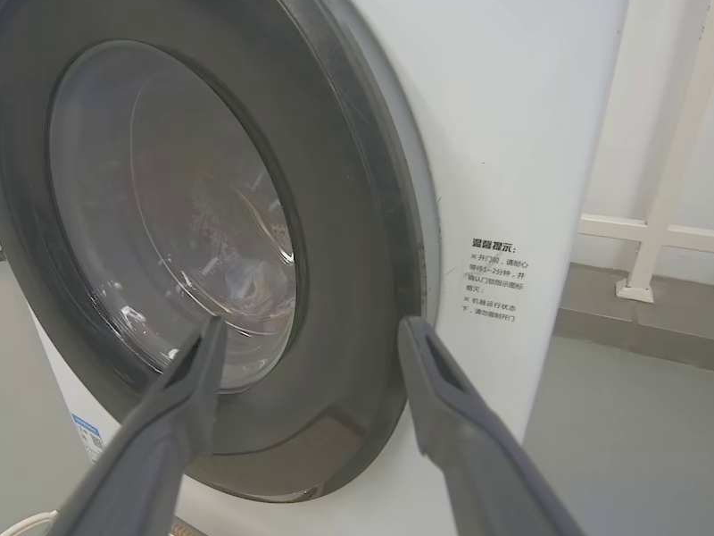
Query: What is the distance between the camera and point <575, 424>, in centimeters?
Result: Estimated at 74.6cm.
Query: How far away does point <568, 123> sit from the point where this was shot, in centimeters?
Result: Maybe 19.5cm.
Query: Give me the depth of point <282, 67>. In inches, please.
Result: That's 8.0in.
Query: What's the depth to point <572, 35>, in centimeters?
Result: Looks like 18.2cm.
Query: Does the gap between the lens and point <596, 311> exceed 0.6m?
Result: yes
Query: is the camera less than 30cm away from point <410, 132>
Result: yes
